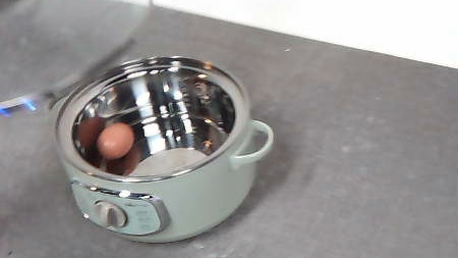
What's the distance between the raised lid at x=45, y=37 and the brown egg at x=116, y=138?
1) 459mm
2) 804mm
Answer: 1) 459mm
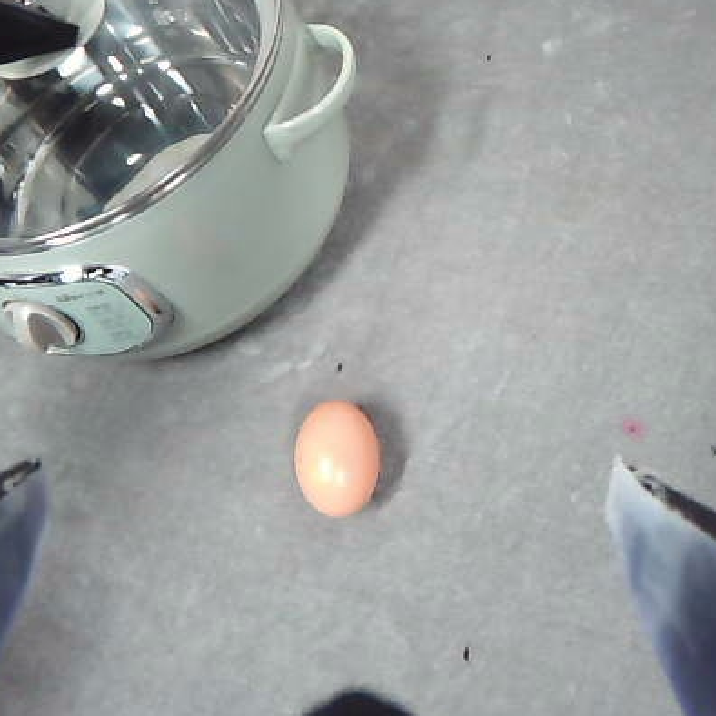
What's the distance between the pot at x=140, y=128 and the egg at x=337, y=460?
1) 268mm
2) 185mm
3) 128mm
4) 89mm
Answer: 1) 268mm
